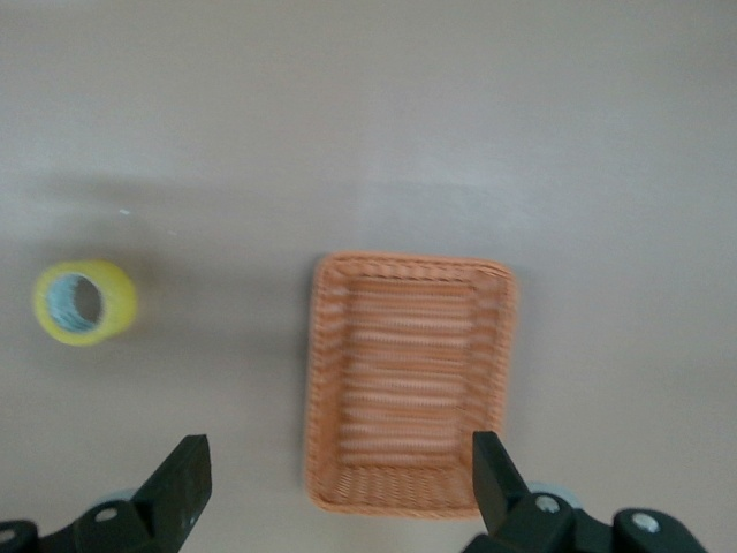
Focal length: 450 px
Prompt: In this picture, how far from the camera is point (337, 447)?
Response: about 619 mm

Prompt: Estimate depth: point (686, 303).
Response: about 598 mm

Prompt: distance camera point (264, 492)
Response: about 635 mm

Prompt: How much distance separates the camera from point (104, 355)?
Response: about 621 mm

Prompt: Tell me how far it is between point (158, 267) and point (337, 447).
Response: about 351 mm

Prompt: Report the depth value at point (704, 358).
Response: about 605 mm

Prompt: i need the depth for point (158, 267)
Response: about 608 mm

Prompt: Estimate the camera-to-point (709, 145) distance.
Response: about 576 mm

